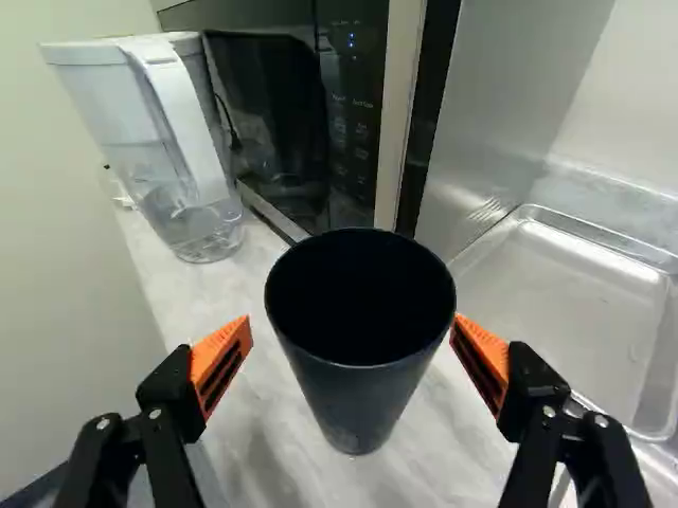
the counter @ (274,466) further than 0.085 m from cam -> Yes.
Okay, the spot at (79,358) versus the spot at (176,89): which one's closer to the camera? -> The spot at (176,89).
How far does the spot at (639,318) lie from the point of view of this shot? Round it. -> 0.29 m.
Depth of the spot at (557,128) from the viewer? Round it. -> 0.37 m.
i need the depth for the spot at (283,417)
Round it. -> 0.22 m.
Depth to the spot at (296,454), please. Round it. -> 0.20 m.
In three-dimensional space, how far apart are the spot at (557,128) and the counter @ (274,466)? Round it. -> 0.54 m.
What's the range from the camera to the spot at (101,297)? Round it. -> 0.62 m.
